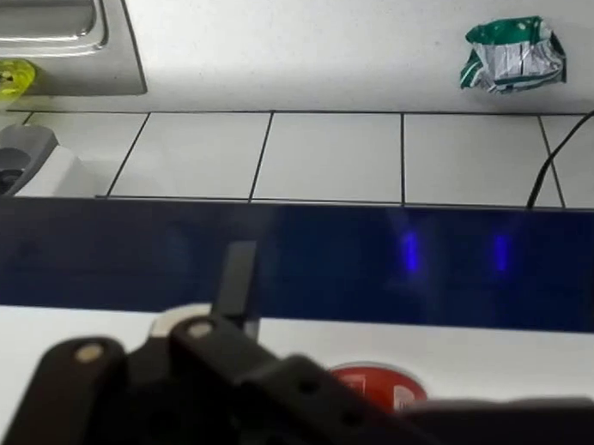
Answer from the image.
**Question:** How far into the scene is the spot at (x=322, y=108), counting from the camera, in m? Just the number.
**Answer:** 0.97

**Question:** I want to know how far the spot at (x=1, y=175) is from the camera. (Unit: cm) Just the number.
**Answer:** 77

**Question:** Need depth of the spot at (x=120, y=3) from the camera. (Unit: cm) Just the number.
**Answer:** 88

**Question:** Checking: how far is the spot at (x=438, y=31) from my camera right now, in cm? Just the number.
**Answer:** 86

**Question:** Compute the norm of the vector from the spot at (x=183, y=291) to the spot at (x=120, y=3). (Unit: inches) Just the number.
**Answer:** 28

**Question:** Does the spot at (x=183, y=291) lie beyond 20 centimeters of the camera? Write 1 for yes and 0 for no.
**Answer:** 1

